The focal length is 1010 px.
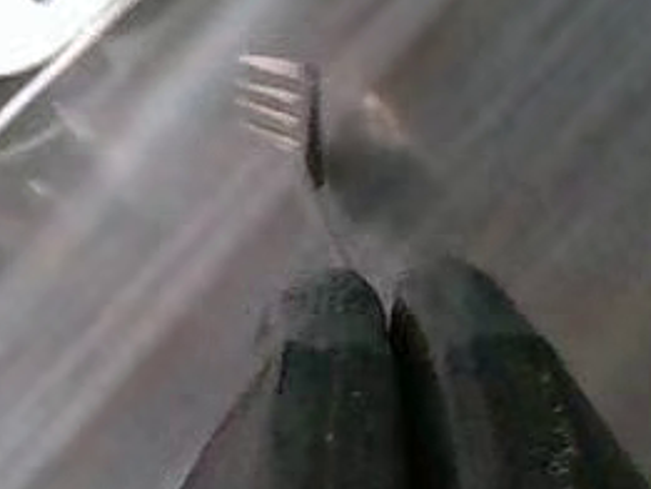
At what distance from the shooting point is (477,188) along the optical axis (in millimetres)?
151

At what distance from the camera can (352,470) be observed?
6.5 cm

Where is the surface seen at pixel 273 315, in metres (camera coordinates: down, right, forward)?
(0.006, -0.005, 0.087)

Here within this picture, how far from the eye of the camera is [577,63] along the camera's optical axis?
0.486 ft

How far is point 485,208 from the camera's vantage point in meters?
0.15

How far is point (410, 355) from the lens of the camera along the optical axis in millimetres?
80

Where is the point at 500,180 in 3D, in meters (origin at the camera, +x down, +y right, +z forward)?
(-0.009, 0.026, 0.147)

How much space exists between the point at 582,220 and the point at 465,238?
0.02 m

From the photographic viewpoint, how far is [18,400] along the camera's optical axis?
24.0 cm

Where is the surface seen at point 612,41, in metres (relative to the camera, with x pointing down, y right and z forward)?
(-0.029, 0.041, 0.145)

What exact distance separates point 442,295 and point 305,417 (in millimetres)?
20

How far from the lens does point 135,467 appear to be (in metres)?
0.18

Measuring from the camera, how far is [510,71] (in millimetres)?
160

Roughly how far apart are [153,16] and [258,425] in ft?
0.93

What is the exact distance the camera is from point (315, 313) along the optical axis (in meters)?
0.08
